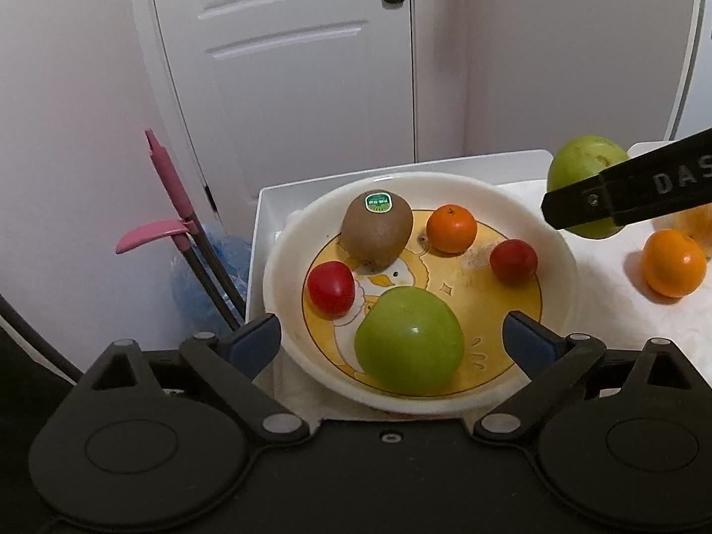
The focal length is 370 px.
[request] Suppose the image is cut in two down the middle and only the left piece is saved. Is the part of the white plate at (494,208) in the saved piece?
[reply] no
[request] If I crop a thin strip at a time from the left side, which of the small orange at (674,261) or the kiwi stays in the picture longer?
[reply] the small orange
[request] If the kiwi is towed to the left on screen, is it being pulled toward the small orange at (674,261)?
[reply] no
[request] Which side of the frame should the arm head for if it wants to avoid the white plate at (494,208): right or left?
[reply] left
